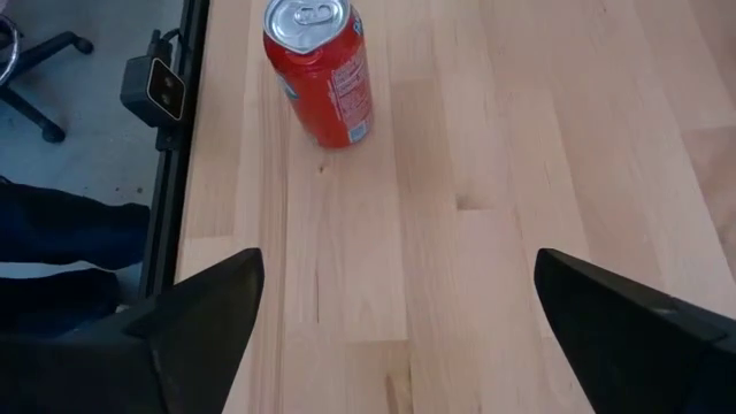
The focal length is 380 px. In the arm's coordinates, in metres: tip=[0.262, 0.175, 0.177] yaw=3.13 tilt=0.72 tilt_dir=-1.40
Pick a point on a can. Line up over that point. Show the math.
Can: at (320, 70)
Going straight down, the gripper lands at: (422, 316)
Error right in the picture ≈ -0.053 m
Error up in the picture ≈ 0.138 m
Picture right, in the arm's axes = (cos(yaw), sin(yaw)) = (cos(3.13), sin(3.13)) = (-1.000, 0.012)
Picture up, in the arm's axes = (-sin(yaw), cos(yaw)) = (-0.012, -1.000)
Move = error right × picture right + error up × picture up = -0.053 × (-1.000, 0.012) + 0.138 × (-0.012, -1.000) = (0.051, -0.139) m
New position = tip + move = (0.262, 0.175) + (0.051, -0.139) = (0.313, 0.036) m
Length of the move = √(0.051² + (-0.139)²) = 0.148 m
Lined up before the move (within 0.02 m)? 0.148 ≥ 0.02, so no
